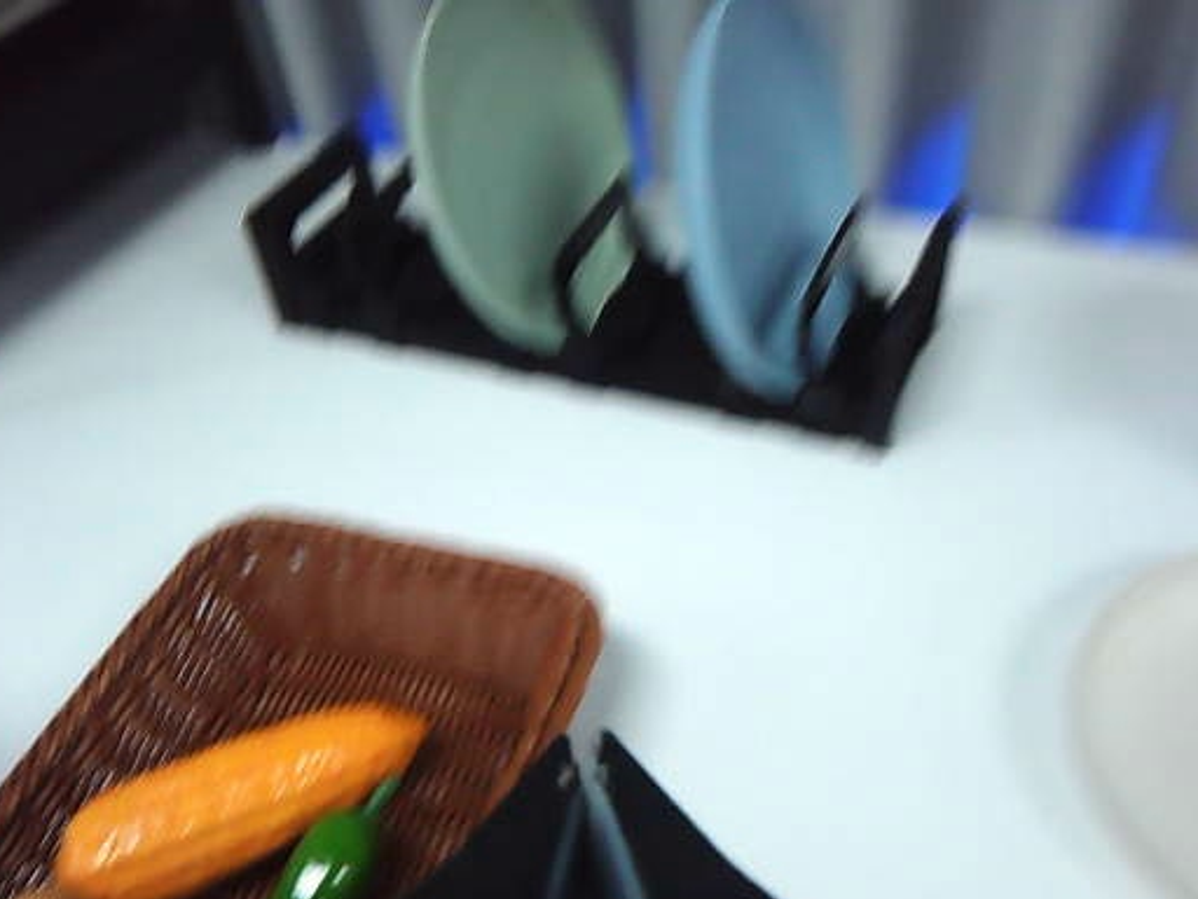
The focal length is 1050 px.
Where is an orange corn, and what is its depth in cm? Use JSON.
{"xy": [153, 841], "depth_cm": 38.1}
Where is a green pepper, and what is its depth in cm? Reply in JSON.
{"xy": [324, 879], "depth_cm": 36.9}
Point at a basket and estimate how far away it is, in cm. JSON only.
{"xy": [277, 621], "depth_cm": 48.7}
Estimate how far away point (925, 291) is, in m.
0.544
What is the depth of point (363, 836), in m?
0.384
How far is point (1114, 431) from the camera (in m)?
0.575
